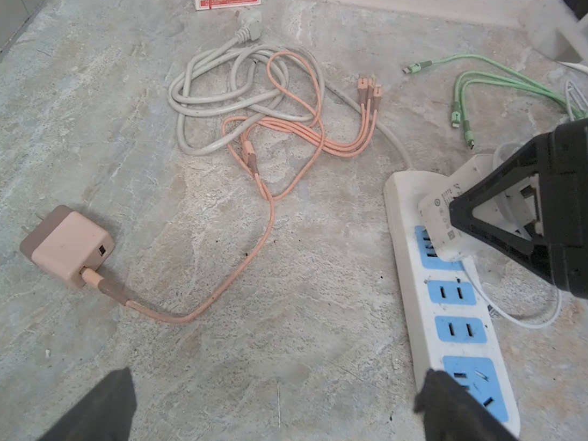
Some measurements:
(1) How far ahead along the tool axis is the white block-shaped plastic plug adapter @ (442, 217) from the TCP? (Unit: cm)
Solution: 15.5 cm.
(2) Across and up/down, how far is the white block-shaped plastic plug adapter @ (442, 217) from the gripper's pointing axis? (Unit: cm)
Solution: 12.0 cm to the right, 5.0 cm down.
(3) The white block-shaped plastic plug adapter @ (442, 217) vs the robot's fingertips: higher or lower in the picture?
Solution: Higher.
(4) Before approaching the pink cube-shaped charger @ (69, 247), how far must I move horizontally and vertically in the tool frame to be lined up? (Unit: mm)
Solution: 144 mm to the left, 67 mm down.
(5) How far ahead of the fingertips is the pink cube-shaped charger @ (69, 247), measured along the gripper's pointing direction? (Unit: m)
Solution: 0.149 m.
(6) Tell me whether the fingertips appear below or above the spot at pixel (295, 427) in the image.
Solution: Above.
